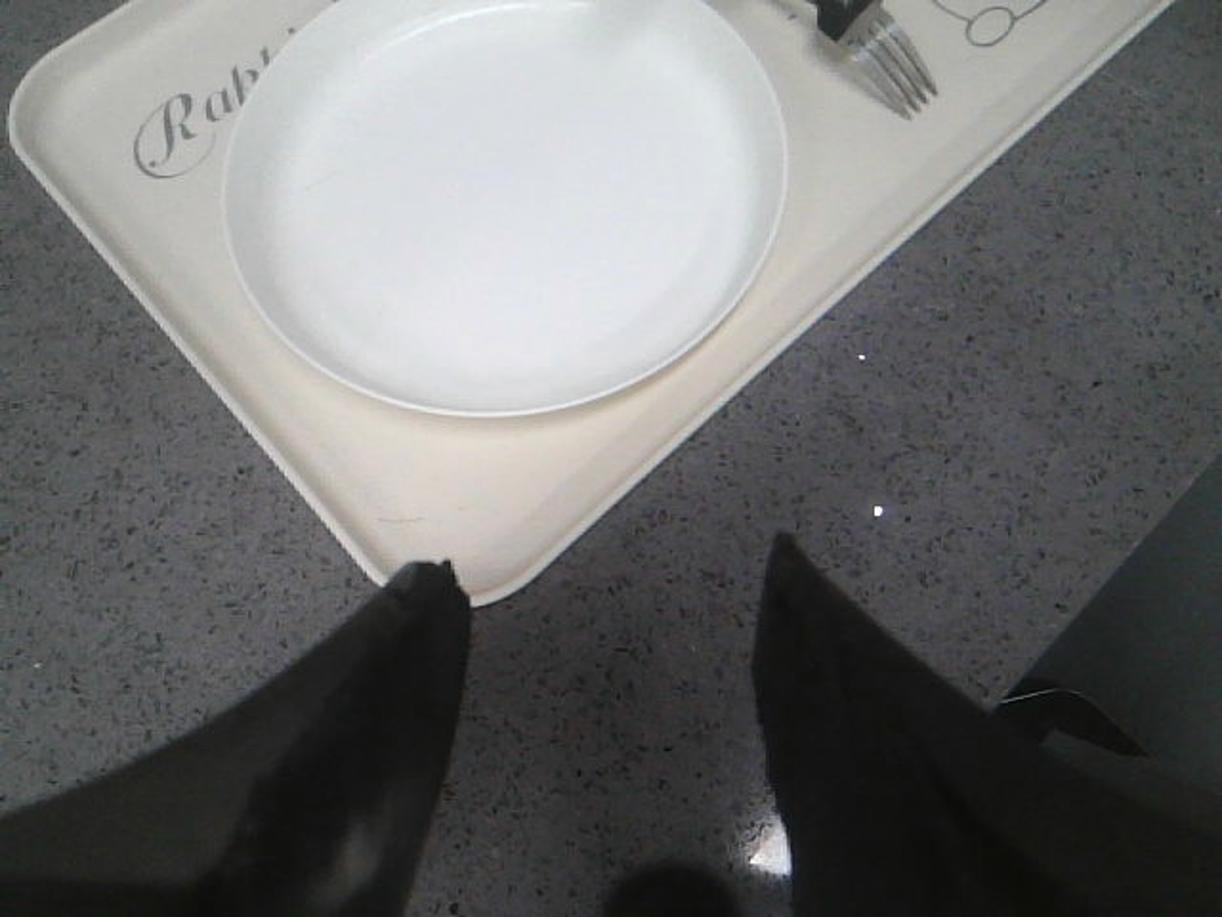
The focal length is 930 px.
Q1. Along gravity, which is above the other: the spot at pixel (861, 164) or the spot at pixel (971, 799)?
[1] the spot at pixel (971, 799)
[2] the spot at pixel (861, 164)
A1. 1

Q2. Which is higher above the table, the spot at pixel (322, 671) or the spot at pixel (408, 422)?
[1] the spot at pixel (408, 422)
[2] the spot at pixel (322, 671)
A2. 2

